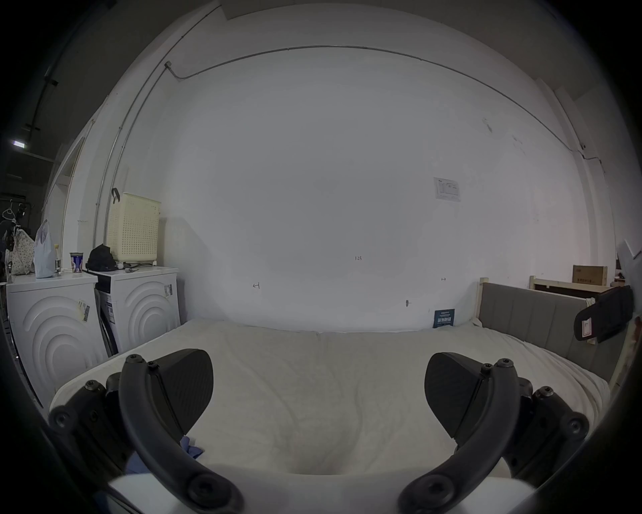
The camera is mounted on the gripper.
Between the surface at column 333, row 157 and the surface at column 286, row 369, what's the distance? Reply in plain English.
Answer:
Somewhere around 123.3 centimeters.
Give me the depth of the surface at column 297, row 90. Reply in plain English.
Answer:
About 115.2 centimeters from the camera.
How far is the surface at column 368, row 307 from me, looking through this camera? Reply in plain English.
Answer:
Estimated at 114.2 centimeters.
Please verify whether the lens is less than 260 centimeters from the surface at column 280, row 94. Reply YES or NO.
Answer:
YES
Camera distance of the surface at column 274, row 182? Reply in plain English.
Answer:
Depth: 117.3 centimeters.
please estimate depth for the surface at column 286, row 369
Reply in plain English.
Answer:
About 65.6 centimeters.
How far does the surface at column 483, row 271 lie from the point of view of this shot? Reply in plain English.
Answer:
I'd estimate 110.3 centimeters.
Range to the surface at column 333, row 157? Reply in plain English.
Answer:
It's roughly 115.4 centimeters from the lens.
